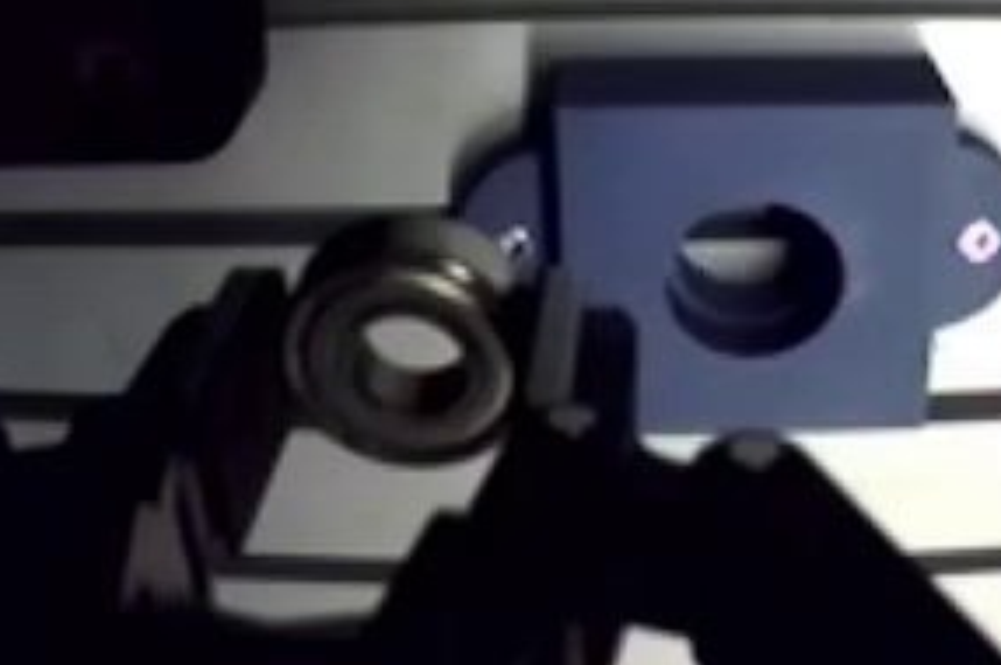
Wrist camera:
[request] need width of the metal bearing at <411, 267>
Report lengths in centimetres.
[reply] 2.9 cm
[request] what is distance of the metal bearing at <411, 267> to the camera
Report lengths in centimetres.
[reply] 16.6 cm
